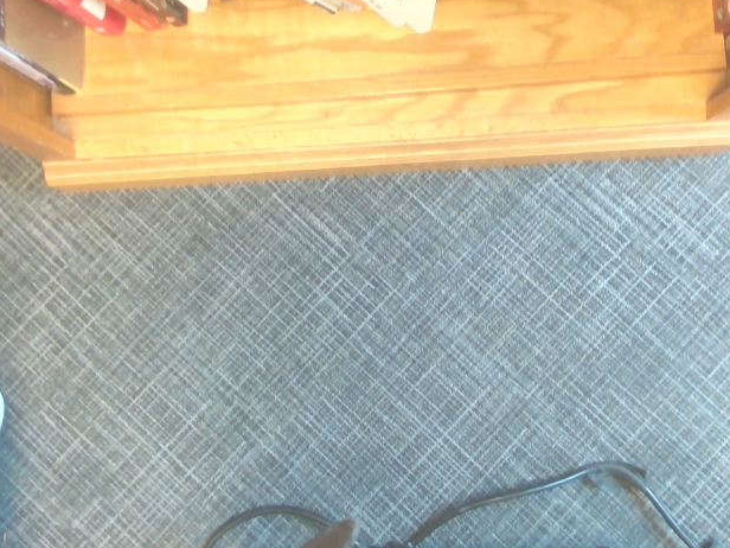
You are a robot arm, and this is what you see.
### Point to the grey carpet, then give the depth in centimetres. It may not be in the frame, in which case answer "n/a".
column 369, row 367, 42 cm

